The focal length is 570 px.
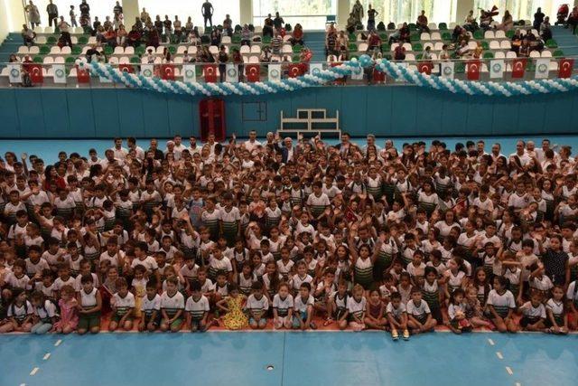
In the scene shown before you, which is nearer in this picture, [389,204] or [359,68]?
[389,204]

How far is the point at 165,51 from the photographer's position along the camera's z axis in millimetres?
21641

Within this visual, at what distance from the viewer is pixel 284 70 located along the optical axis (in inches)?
762

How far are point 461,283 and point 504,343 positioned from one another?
1.15 m

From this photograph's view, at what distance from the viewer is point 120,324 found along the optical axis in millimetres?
9156

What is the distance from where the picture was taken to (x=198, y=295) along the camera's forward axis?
356 inches

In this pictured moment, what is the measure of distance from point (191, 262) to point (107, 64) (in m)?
12.4

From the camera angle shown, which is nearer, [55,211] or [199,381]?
[199,381]

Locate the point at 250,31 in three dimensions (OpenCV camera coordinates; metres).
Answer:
(-1.67, -7.05, 24.78)

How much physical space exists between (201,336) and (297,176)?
4201mm

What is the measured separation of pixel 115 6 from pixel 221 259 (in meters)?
19.7

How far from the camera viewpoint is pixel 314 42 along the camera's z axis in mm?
24938

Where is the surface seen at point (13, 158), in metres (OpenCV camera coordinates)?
(-6.24, -0.78, 12.86)

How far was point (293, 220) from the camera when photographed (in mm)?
10570

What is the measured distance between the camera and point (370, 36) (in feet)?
72.6

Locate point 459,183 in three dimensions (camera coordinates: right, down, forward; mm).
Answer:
(3546, -207, 11844)

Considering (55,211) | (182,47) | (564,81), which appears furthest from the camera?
(182,47)

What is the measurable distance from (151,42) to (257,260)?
55.1 ft

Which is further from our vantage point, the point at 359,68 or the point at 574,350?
the point at 359,68

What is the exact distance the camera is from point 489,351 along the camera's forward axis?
332 inches

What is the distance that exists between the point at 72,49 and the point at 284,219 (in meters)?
17.0

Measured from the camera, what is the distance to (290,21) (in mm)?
28094

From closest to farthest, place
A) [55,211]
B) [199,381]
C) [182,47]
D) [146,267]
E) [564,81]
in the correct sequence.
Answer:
1. [199,381]
2. [146,267]
3. [55,211]
4. [564,81]
5. [182,47]
